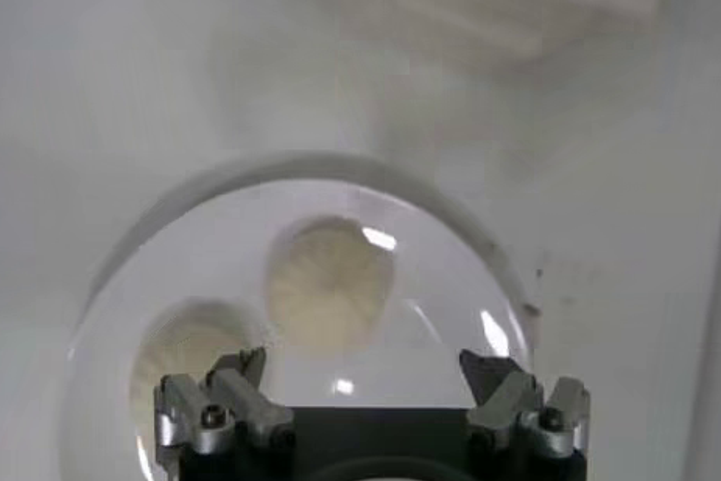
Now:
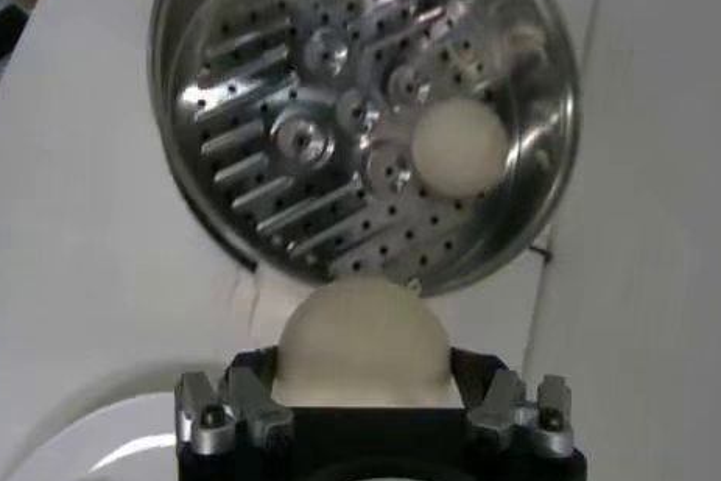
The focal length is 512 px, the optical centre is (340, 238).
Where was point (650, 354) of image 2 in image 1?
out of view
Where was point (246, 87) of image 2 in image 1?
out of view
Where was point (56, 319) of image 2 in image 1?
[133, 103]
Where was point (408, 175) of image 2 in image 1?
out of view
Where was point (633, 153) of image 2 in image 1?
out of view
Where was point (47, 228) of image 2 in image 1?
out of view
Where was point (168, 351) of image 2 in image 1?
[282, 140]
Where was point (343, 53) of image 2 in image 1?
out of view
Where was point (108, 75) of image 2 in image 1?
out of view
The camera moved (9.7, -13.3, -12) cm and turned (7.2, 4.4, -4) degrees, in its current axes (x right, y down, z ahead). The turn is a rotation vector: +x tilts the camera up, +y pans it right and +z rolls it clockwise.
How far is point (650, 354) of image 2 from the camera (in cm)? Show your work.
Match in image 1: out of view, so can't triangulate
Depth: about 40.7 cm
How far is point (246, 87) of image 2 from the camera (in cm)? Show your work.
Match in image 1: out of view, so can't triangulate
Depth: about 38.3 cm
